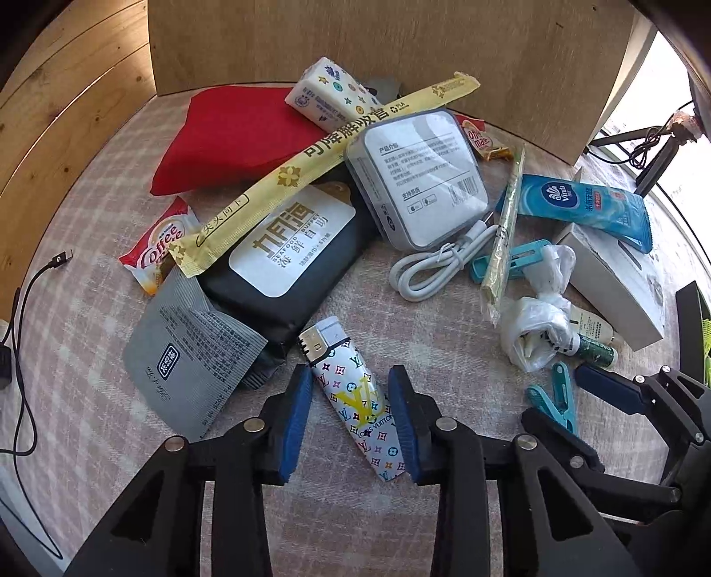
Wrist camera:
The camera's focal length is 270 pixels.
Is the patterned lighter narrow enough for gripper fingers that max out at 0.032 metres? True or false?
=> true
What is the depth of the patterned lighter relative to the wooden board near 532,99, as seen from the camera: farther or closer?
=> closer
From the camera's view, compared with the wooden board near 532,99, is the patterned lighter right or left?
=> left
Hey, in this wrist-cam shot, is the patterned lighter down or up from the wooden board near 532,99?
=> down
